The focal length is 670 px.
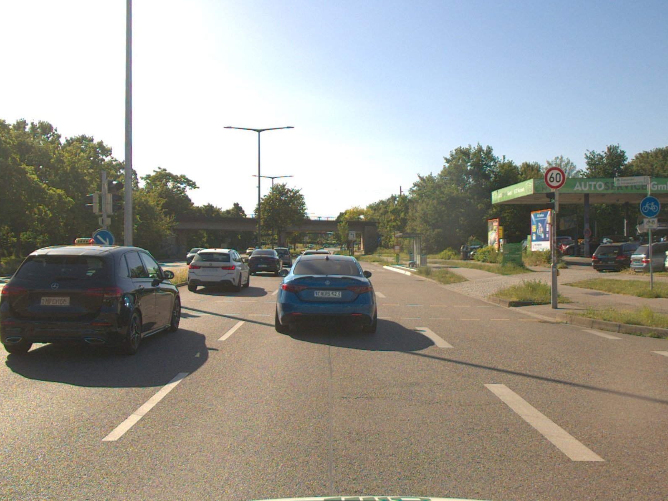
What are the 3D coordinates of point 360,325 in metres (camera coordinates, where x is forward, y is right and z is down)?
(11.57, 0.45, 1.22)

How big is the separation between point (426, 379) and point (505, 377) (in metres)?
1.03

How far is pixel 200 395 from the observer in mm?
7146

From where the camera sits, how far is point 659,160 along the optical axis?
78556 mm

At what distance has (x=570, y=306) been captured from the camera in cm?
1841

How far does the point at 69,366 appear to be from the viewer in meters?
8.76

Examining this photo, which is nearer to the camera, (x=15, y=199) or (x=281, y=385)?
(x=281, y=385)

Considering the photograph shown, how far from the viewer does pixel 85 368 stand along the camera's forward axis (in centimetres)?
873

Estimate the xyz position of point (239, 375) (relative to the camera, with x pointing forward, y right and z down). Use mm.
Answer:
(8223, -1158, 1449)

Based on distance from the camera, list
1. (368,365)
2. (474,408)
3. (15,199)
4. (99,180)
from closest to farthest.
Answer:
(474,408)
(368,365)
(15,199)
(99,180)

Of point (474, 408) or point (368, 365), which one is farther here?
point (368, 365)

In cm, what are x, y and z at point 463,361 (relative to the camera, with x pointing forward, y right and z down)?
(951, 183, 149)

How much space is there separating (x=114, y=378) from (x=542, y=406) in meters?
4.89

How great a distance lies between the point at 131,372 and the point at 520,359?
17.8 feet

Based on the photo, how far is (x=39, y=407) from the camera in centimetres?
655

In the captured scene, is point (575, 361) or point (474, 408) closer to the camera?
point (474, 408)

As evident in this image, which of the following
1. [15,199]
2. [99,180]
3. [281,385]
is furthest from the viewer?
[99,180]

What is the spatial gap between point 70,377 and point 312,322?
4.28 meters

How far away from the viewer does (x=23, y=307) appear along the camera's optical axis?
8.52 m

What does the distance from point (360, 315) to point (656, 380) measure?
4751mm

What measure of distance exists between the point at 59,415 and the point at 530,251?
45.8 meters

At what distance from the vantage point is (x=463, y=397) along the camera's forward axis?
280 inches

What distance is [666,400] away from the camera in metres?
7.09
